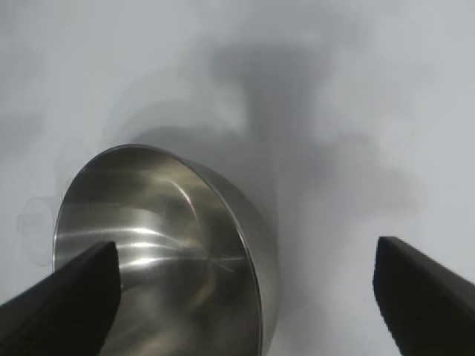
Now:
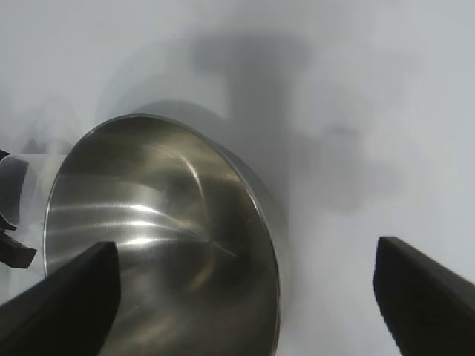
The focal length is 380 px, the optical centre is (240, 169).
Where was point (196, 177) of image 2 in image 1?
[188, 200]
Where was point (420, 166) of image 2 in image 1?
[394, 178]
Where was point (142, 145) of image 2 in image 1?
[138, 172]
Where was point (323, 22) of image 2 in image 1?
[298, 49]
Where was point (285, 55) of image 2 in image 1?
[265, 81]
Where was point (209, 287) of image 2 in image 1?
[209, 302]
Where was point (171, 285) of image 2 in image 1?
[174, 302]
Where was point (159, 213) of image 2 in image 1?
[160, 234]
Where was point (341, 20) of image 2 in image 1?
[313, 46]
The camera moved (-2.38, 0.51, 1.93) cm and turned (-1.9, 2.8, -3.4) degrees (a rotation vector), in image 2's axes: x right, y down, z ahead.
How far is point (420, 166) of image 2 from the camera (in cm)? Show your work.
Same point in image 1: (394, 178)
Lens distortion: small
Without the rotation = (394, 178) rotated by (1.9, -2.8, 3.4) degrees = (372, 174)
Parallax in x = 372 - 420 = -48 px
Pixels from centre = 372 - 240 = 132 px
Depth = (focal length · move right - pixels from centre · move ahead) / parallax = (380 · (-2.38) - 132 · 1.93) / (-48) = (-904.4 - 254.76) / (-48) = -1159.16 / (-48) = 24.1 cm
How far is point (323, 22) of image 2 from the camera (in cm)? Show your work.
Same point in image 1: (298, 49)
Lens distortion: small
Without the rotation = (298, 49) rotated by (1.9, -2.8, 3.4) degrees = (287, 39)
Parallax in x = 287 - 323 = -36 px
Pixels from centre = 287 - 240 = 47 px
Depth = (focal length · move right - pixels from centre · move ahead) / parallax = (380 · (-2.38) - 47 · 1.93) / (-36) = (-904.4 - 90.71) / (-36) = -995.11 / (-36) = 27.6 cm
